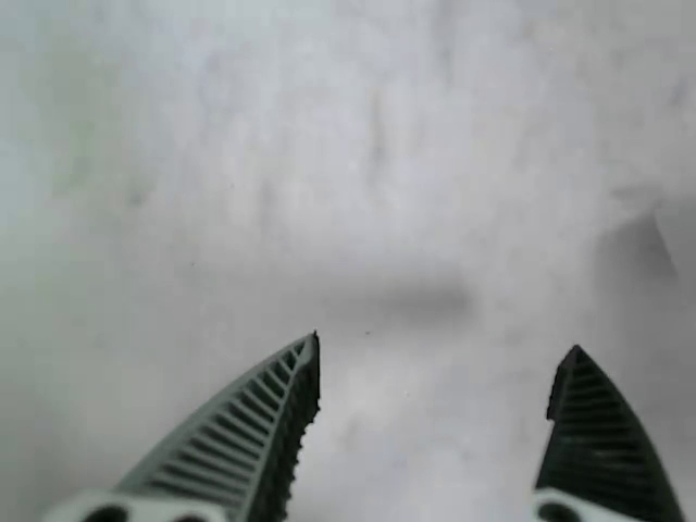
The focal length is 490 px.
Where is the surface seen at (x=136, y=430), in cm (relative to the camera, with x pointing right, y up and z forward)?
(-6.2, -5.4, 15.4)

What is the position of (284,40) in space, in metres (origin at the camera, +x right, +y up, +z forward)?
(-0.015, 0.060, 0.139)

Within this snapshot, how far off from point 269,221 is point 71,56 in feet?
0.25

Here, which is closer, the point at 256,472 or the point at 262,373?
the point at 256,472

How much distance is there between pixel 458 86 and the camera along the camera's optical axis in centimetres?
13.1

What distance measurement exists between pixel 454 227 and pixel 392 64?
48 mm

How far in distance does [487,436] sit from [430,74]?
0.330 ft

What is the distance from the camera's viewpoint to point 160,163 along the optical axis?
0.15 meters

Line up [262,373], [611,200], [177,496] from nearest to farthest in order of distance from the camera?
[177,496]
[262,373]
[611,200]

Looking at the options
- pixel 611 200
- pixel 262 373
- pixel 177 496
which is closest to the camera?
pixel 177 496

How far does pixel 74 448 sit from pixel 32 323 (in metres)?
0.04

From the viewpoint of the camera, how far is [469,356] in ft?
0.45

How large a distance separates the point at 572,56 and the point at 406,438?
0.11 m

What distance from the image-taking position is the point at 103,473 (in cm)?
15.6

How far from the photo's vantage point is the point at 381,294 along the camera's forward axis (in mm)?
141

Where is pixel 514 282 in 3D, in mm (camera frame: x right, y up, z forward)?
(49, -7, 136)

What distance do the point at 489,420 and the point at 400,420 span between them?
0.081ft

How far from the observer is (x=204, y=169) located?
14.4cm

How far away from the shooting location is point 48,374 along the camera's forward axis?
15.5cm

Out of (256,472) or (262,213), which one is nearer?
(256,472)

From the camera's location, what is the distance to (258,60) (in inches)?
5.53

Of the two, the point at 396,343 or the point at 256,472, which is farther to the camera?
the point at 396,343

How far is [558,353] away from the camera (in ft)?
0.45
